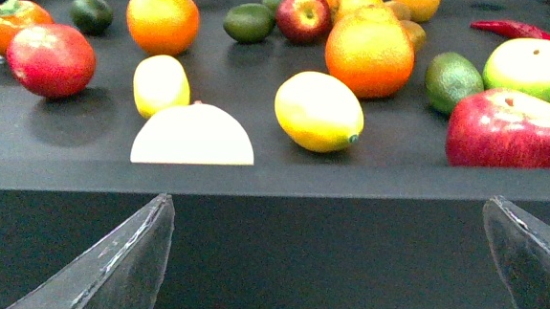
> The red apple is where the lemon has to end up. Which way does it move, left or right?
right
> versus the shelf tray near (275, 44), is the lemon farther or closer in camera depth?
closer
> Should the red chilli be slid right or left to be centred horizontally, assuming the camera doesn't move?
left
> If the robot picked up the red chilli and carried it to the lemon, would that object end up farther from the camera or closer to it than where it started?
closer
